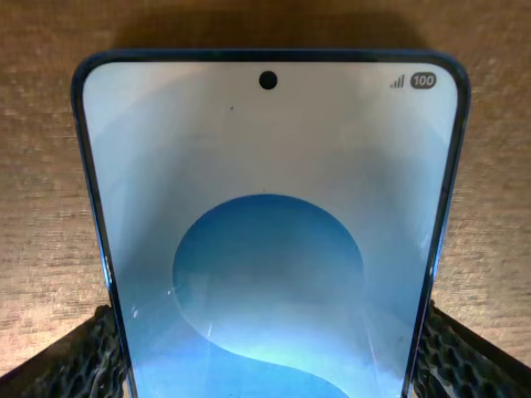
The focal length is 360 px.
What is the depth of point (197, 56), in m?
0.062
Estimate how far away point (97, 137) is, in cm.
6.8
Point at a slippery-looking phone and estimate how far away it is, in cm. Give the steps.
Location: (270, 161)
Opposite edges: (97, 224), (443, 224)
Size in the image = 443 − 97 = 346 px
Physical size ≈ 7.2 cm
Depth = focal length × physical size ÷ size in the image = 360 × 7.2 ÷ 346 = 7.5 cm
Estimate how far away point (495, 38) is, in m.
0.075
